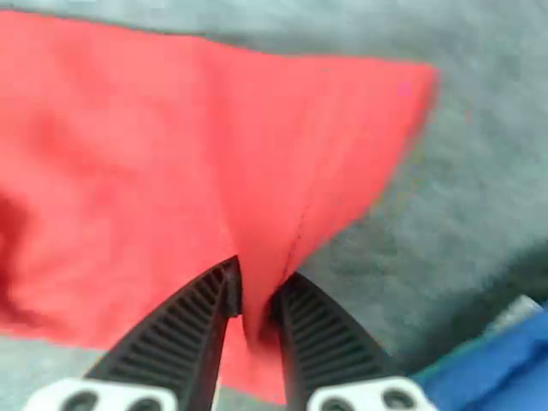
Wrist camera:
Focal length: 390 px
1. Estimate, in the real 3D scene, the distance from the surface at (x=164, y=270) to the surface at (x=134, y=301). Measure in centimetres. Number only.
2.2
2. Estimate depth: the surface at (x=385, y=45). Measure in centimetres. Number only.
16.3
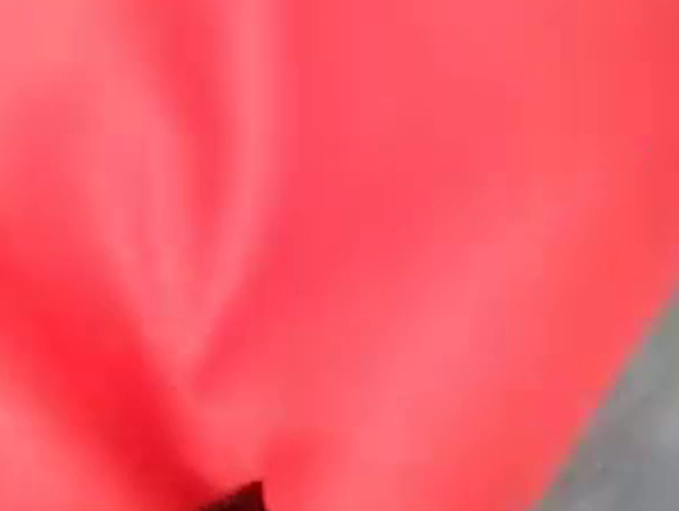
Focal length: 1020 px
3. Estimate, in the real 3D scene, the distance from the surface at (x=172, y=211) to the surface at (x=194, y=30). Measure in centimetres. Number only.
2.3
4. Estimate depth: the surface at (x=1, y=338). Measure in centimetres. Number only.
13.4
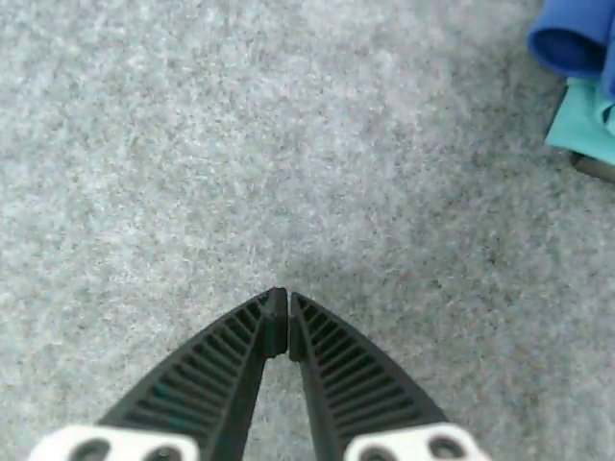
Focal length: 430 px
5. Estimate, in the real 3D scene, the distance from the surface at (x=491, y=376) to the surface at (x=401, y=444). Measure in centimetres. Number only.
7.3
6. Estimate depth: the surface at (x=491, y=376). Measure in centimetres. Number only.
13.4
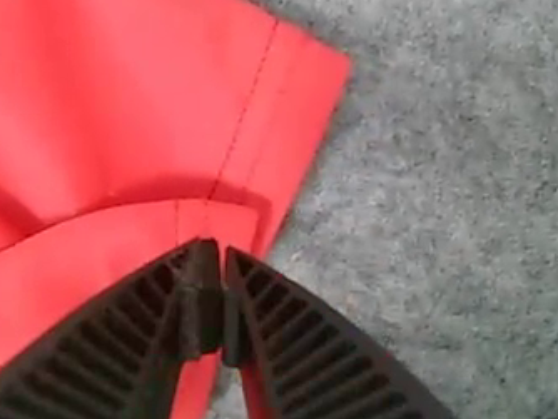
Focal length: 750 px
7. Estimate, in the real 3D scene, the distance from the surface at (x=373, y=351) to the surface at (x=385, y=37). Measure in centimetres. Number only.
9.2
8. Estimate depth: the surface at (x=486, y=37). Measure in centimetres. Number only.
17.5
